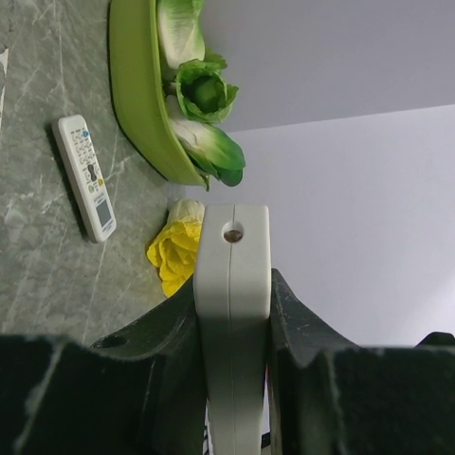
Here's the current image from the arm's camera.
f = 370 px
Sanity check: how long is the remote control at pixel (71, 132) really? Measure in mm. 129
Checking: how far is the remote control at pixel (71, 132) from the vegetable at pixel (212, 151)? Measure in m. 0.290
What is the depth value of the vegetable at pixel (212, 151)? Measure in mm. 627
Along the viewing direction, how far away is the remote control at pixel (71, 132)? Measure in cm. 36.1
